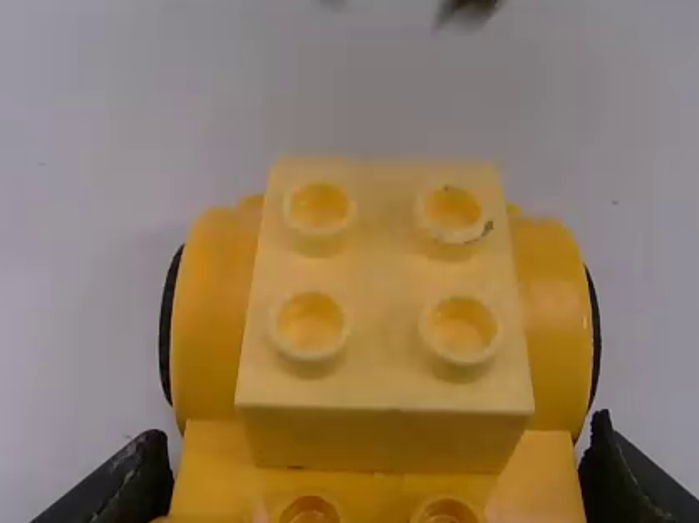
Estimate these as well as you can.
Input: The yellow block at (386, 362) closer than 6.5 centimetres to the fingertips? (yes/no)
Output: yes
